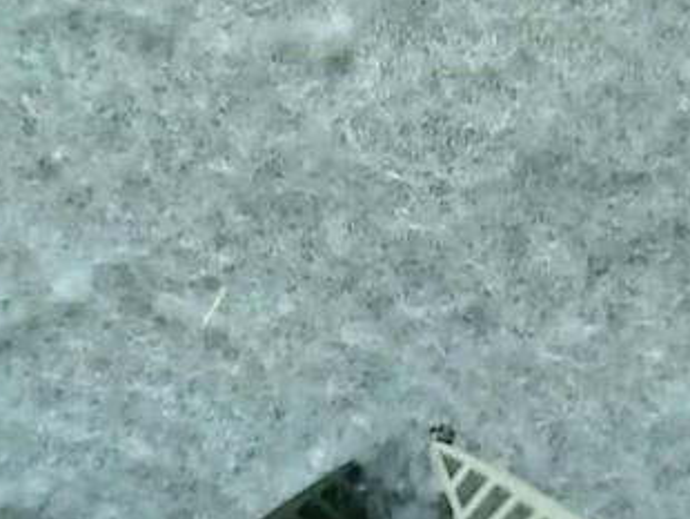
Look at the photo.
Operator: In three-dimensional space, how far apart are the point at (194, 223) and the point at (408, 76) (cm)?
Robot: 3.6 cm.
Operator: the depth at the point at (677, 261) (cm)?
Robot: 12.9 cm.
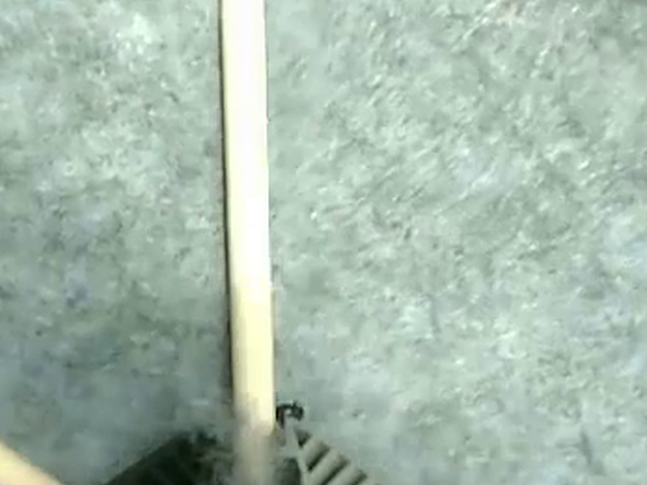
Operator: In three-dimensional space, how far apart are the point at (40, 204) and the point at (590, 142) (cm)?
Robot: 7.5 cm.
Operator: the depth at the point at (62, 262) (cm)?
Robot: 11.1 cm.
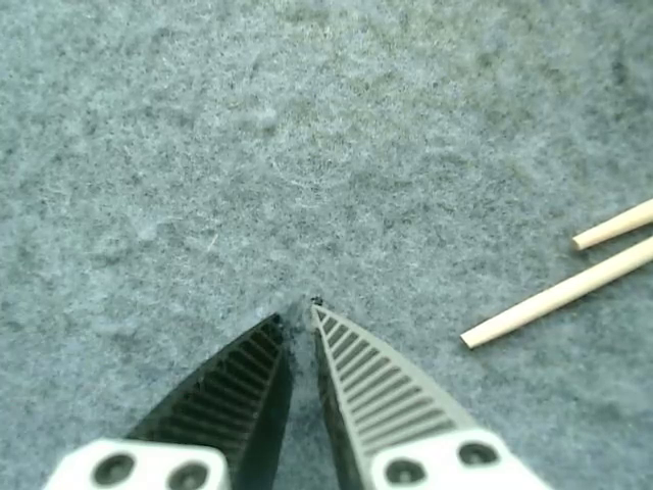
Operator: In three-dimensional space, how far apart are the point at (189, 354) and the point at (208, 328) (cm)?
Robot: 1.0 cm.
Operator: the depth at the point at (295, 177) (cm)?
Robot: 13.7 cm.
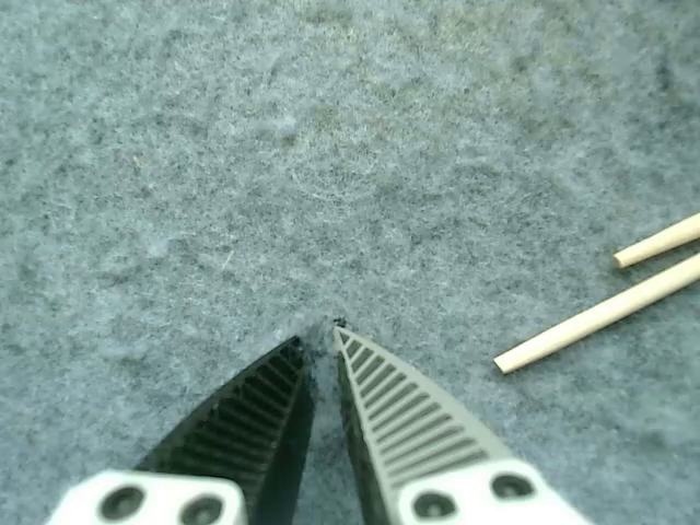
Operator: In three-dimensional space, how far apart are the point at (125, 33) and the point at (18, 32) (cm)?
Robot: 3.4 cm.
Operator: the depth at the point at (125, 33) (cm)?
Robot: 14.4 cm.
